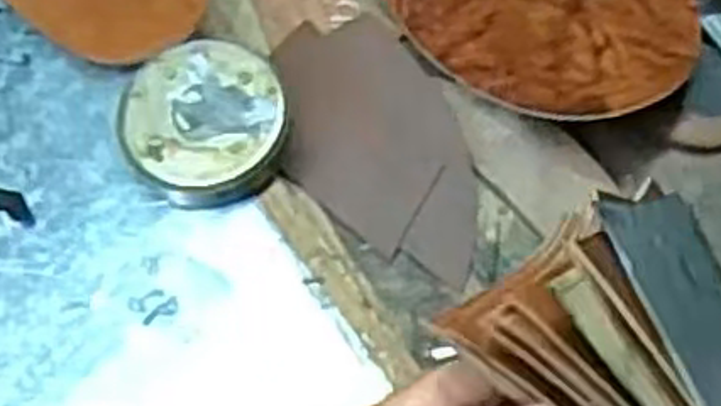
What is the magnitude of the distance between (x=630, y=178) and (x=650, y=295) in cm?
23.6

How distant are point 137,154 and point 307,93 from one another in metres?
0.103

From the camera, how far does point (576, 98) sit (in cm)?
53.1

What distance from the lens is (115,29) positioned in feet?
1.823

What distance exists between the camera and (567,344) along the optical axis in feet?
0.991

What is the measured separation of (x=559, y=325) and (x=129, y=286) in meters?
0.258

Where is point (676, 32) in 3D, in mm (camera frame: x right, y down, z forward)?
(146, -80, 560)

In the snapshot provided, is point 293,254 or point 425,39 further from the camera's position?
point 425,39

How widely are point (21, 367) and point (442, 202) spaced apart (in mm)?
210

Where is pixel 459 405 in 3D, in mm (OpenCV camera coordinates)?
(28, 58, 335)

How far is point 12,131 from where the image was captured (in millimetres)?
541

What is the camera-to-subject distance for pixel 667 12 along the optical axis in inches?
22.48

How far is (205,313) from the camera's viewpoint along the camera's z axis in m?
0.500

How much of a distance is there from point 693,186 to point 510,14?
12.0cm

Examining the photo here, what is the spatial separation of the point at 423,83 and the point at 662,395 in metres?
0.279

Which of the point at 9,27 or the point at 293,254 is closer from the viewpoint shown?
the point at 293,254

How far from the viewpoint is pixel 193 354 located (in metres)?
0.491

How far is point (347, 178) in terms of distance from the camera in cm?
55.5

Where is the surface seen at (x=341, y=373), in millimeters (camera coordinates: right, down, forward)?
(-8, 72, 485)

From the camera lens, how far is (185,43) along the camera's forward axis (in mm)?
535
